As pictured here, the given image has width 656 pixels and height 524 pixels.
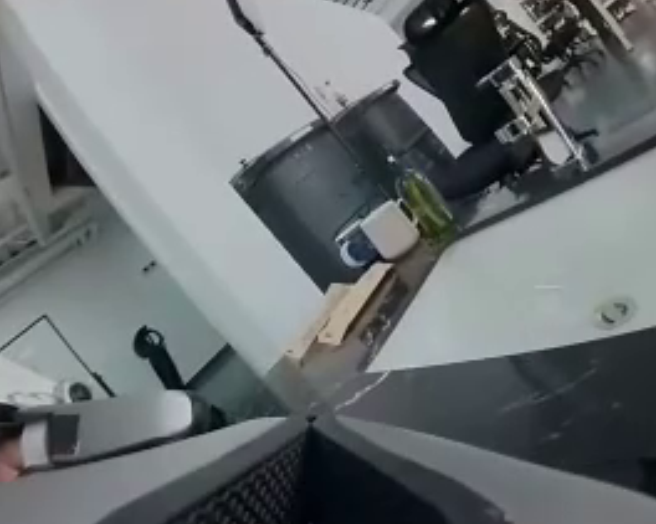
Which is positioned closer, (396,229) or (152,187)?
(396,229)

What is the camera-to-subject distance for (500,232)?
0.52m

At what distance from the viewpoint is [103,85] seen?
100.5 centimetres

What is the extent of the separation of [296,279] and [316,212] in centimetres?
41.2

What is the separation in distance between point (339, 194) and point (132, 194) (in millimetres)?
819

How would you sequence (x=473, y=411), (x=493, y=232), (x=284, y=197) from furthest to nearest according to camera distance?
(x=284, y=197), (x=493, y=232), (x=473, y=411)

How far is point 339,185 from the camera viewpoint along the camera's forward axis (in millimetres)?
1569

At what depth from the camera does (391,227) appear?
2.334 feet

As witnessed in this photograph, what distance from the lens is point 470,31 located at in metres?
1.41

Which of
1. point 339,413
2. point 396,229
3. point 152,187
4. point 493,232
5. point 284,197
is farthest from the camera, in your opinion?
point 284,197

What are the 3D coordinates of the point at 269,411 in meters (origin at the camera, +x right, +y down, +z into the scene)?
(-0.080, 0.210, 0.507)

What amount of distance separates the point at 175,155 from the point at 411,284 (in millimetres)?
865

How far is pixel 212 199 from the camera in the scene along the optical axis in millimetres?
1102

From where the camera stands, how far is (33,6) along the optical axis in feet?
3.03

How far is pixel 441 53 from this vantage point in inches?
63.42

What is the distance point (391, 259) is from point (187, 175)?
702 mm

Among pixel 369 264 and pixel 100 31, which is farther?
pixel 100 31

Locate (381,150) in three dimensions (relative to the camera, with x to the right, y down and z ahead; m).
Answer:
(0.303, -0.624, 2.033)

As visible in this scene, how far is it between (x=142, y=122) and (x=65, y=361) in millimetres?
2186

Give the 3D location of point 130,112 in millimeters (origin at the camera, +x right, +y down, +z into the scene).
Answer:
(-620, -464, 1034)

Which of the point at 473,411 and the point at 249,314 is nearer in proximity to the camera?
the point at 473,411

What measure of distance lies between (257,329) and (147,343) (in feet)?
4.28

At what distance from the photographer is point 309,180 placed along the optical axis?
1509 millimetres
